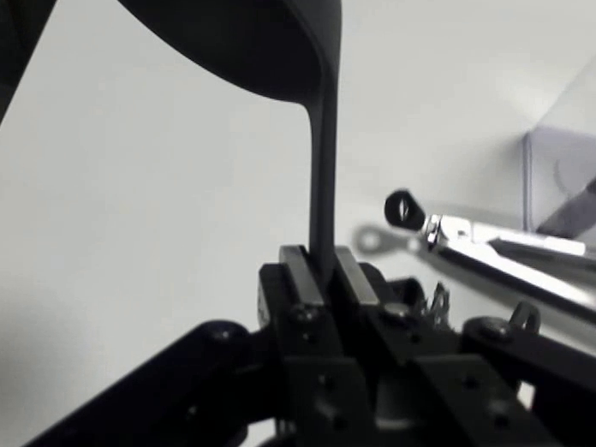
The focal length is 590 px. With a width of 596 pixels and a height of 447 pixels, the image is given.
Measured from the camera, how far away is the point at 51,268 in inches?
12.92

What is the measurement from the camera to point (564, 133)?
0.409m

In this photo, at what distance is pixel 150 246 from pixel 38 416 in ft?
0.373

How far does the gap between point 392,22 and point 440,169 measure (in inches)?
5.23

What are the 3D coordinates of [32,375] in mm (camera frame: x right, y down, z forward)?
(-143, 83, 300)

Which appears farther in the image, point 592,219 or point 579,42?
point 579,42

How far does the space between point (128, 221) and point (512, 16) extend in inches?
13.59

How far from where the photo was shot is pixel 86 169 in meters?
0.361

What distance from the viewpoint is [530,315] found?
14.09 inches

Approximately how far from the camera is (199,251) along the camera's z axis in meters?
0.352

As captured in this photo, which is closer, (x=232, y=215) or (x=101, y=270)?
(x=101, y=270)

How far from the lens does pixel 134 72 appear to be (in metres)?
0.403

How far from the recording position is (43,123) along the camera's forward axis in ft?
1.215

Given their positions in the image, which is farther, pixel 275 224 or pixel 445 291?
pixel 275 224

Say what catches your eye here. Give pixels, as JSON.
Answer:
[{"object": "black ladle", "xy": [322, 161]}]

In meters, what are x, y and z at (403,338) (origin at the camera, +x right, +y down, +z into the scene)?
(0.021, 0.023, 0.123)

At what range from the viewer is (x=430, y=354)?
0.119m

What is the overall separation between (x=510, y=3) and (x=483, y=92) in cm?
10.0
